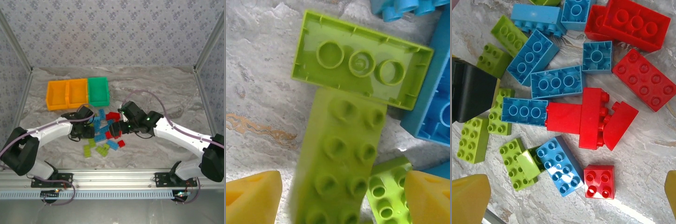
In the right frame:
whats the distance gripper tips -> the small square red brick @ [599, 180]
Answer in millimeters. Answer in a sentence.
Right now, the small square red brick @ [599, 180] is 113 mm from the gripper tips.
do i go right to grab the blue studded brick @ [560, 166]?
No.
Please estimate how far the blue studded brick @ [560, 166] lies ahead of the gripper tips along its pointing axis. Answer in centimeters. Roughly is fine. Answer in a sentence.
Ignoring sideways offset, the blue studded brick @ [560, 166] is ahead of the fingertips along the tool axis by 9 cm.
